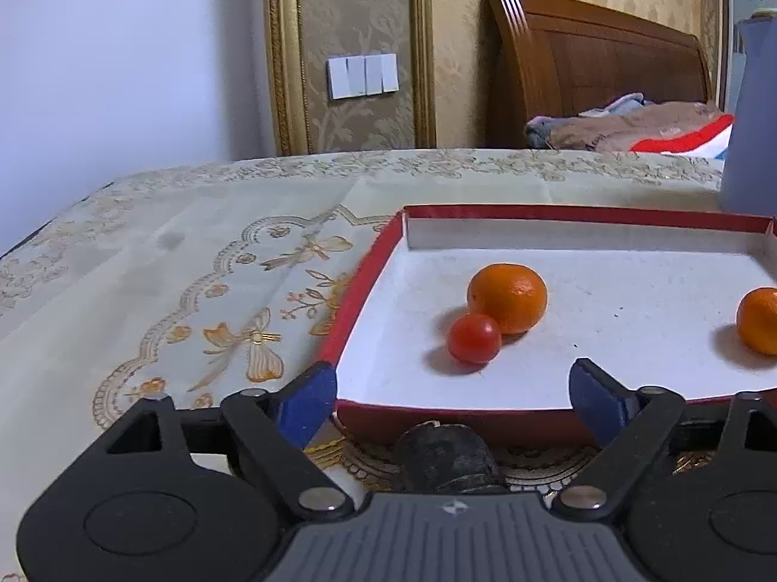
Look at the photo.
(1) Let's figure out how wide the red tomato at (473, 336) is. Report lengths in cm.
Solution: Roughly 2.7 centimetres.
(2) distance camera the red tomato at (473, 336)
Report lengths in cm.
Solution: Roughly 21.8 centimetres.
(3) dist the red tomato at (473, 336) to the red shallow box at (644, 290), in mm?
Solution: Roughly 138 millimetres.
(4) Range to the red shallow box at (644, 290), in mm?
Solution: Roughly 284 millimetres.
